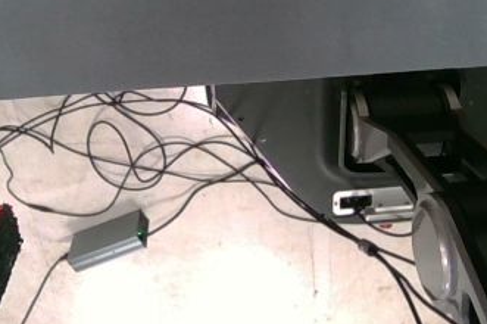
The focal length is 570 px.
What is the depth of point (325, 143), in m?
0.99
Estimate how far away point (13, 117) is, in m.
1.33
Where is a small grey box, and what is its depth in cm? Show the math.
Pixel: (106, 240)
Opposite edges: (67, 256), (148, 225)
Size in pixels = sqrt((148 - 67)**2 + (256 - 225)**2) = 87 px
True size ~ 22.4 cm
Depth = focal length * true size / size in pixels = 570 * 22.4 / 87 = 146.8 cm
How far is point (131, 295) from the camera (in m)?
1.66
